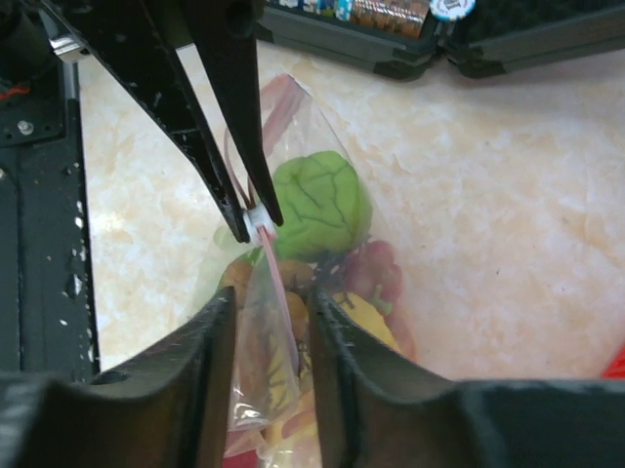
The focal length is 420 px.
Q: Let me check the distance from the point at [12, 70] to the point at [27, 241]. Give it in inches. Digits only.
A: 7.2
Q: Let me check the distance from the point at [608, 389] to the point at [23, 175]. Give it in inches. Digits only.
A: 19.3
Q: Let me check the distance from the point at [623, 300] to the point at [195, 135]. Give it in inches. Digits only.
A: 16.0
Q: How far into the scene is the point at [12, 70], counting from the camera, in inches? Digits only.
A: 16.2
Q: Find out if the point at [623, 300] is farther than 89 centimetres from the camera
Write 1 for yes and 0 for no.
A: 0
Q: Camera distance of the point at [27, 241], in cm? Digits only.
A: 38.3
